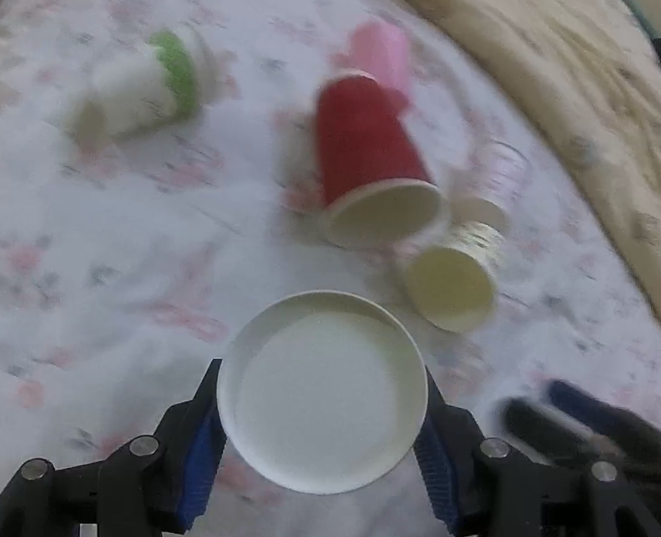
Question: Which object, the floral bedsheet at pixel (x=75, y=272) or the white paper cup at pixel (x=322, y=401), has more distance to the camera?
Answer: The floral bedsheet

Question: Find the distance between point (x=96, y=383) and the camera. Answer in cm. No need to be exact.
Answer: 19 centimeters

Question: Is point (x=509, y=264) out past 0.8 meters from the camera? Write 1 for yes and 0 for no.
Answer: 0

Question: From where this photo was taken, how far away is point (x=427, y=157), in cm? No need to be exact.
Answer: 37 centimeters

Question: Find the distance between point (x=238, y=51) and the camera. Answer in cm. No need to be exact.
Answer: 32 centimeters

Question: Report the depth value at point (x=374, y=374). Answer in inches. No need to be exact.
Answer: 4 inches

